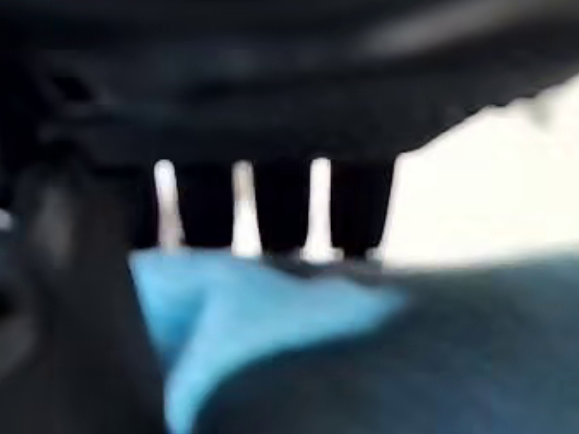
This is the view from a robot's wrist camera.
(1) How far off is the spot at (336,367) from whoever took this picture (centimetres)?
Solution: about 8.0 centimetres
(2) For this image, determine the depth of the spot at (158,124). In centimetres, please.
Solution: about 6.0 centimetres
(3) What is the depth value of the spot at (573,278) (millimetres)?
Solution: about 82 millimetres
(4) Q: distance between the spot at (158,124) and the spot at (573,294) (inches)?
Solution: about 2.6 inches
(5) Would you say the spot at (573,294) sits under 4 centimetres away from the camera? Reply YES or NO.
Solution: NO
